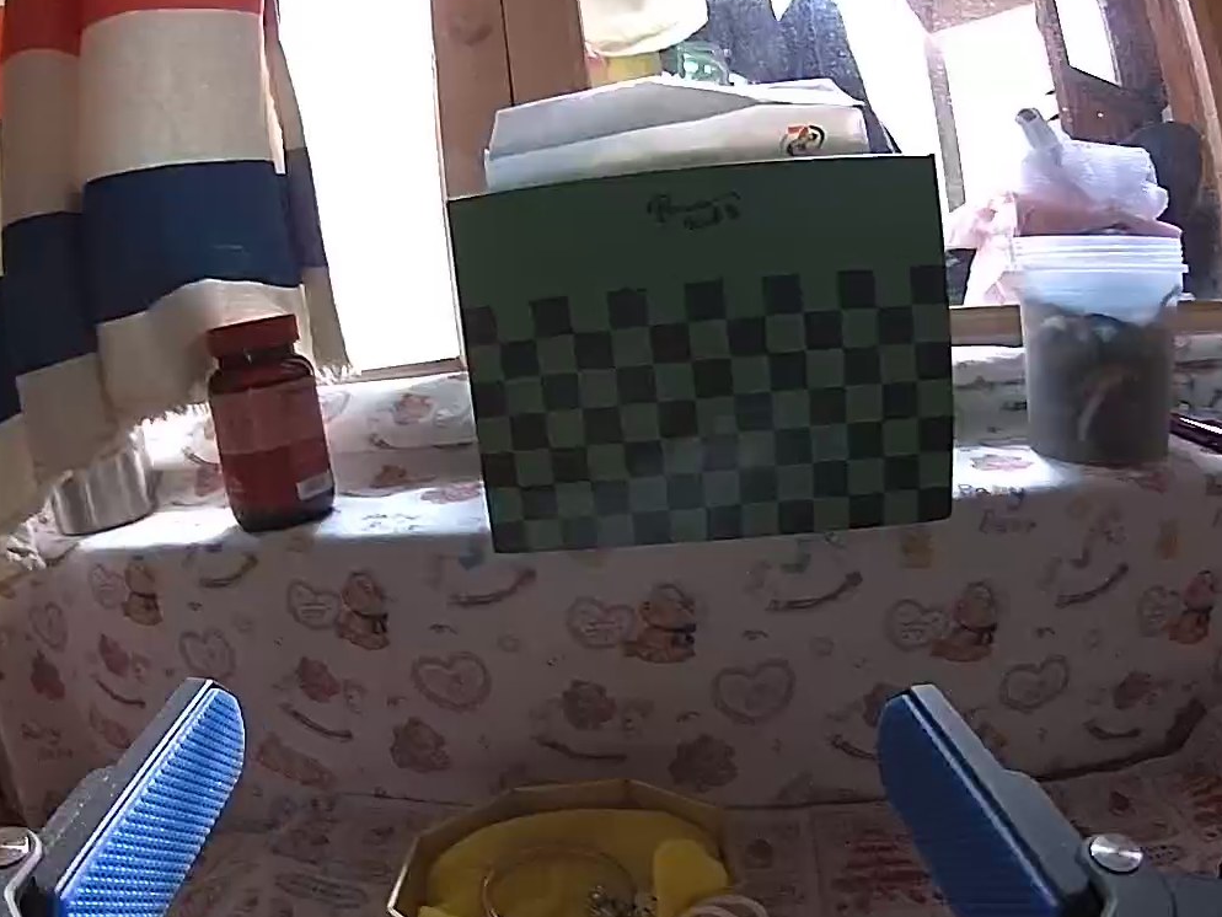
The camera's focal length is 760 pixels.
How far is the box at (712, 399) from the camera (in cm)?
26.8
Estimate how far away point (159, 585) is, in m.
0.348
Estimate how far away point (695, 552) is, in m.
0.293
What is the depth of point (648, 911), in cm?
24.4
